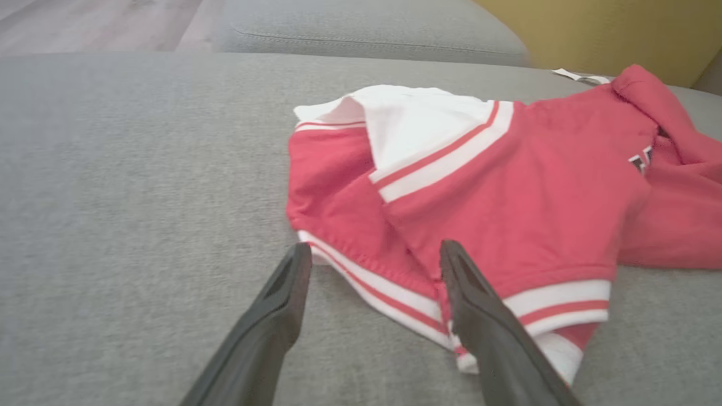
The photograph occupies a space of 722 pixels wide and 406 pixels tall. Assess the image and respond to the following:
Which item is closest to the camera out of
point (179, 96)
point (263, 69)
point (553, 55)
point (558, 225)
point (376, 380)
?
point (376, 380)

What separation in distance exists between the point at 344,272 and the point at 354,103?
0.085 m

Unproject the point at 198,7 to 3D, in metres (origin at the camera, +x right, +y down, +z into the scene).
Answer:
(-0.775, -0.934, 1.608)

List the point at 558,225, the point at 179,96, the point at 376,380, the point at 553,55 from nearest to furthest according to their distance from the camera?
the point at 376,380, the point at 558,225, the point at 179,96, the point at 553,55

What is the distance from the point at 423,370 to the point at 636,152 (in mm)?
185

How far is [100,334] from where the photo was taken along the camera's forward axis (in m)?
0.116

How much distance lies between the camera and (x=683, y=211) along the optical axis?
17.6cm

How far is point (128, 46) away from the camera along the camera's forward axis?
1.189 m

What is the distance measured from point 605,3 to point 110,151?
683mm

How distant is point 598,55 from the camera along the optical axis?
541 millimetres

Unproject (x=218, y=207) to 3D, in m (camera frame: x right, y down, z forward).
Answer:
(-0.070, 0.002, 0.162)

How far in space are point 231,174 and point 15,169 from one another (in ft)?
0.374

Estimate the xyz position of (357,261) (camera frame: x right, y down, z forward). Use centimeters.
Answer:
(-0.1, 2.5, 13.9)

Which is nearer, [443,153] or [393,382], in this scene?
[393,382]

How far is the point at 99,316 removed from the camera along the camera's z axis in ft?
0.395

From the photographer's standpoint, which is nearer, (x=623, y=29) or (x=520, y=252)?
(x=520, y=252)

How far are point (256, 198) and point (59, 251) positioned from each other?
84 mm

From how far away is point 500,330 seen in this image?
7.0 cm

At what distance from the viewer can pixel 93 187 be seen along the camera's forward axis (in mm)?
165

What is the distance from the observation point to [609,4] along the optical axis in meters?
0.501

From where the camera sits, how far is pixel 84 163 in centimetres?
17.8

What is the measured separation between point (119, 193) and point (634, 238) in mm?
262
